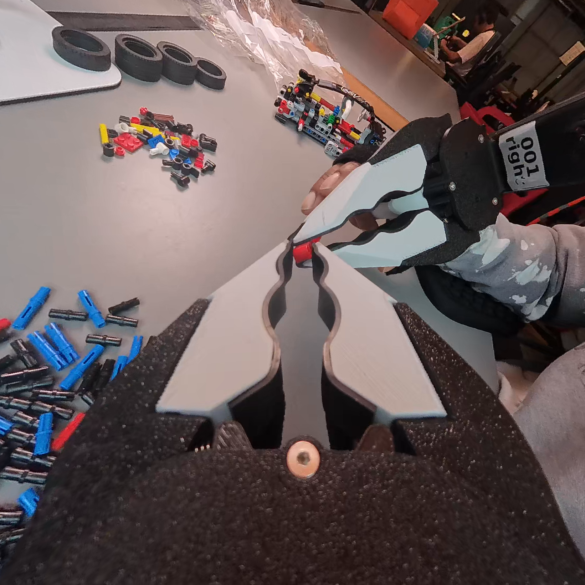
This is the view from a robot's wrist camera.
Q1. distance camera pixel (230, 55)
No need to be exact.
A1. 43 cm

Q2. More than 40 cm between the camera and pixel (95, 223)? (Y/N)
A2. N

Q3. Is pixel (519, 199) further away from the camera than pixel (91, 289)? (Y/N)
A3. Y

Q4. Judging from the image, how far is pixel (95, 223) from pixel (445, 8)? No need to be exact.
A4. 634 cm

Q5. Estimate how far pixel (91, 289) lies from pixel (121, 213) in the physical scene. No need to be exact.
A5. 7 cm

